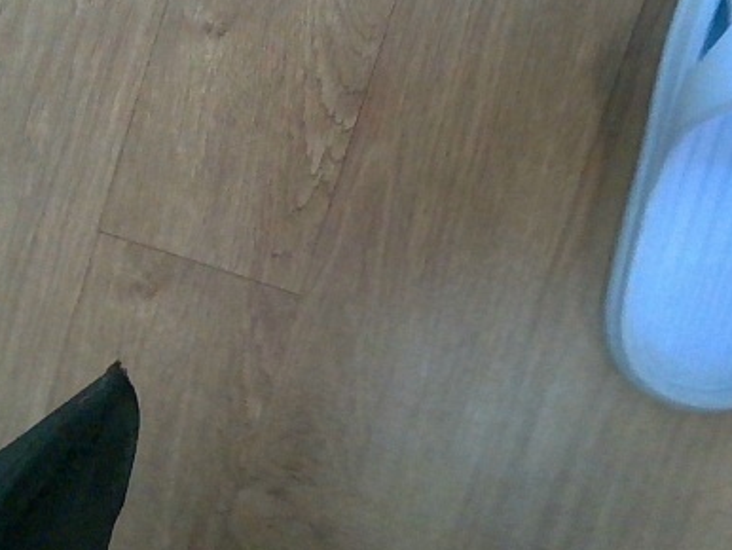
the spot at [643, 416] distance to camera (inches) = 13.7
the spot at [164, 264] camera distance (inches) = 14.7
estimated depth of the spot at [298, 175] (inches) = 14.1
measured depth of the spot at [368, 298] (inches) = 14.2
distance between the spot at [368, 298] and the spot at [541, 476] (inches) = 4.6
